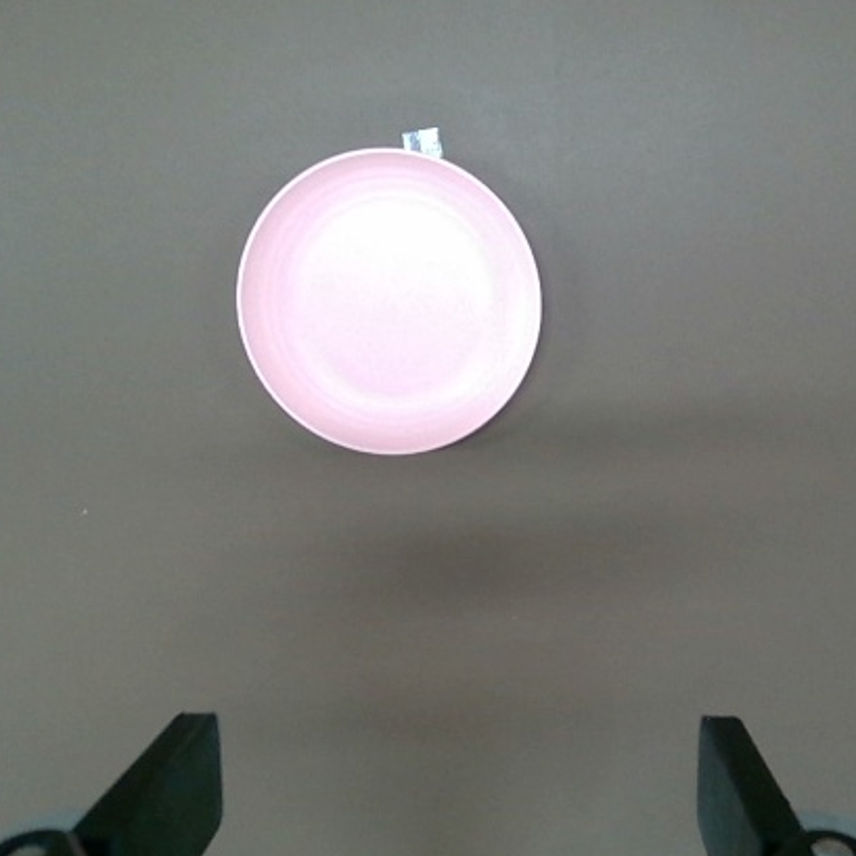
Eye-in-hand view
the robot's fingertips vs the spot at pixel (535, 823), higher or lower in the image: Higher.
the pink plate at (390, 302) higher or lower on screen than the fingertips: Higher.
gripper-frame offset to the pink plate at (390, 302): Left by 0.072m, then up by 0.112m, then forward by 0.387m.
